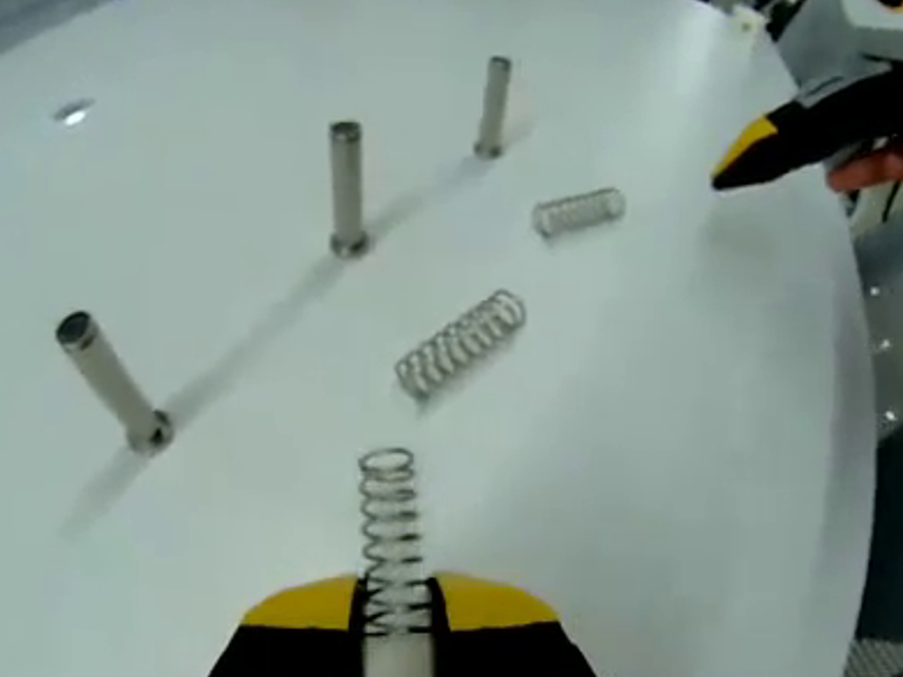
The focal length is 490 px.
**Question:** What depth would a depth sensor at the camera report for the short spring at [393, 578]? Give it in millimetres.
**Answer:** 129 millimetres from the camera.

**Question:** What depth would a depth sensor at the camera report for the metal pin at [347, 243]? Give it in millimetres.
**Answer:** 203 millimetres from the camera.

**Question:** how wide the short spring at [393, 578] is? Give it in millimetres.
**Answer:** Something like 16 millimetres.

**Question:** Next, the distance between the metal pin at [347, 243] and the short spring at [393, 578]. Give it in millimetres.
**Answer:** They're about 134 millimetres apart.

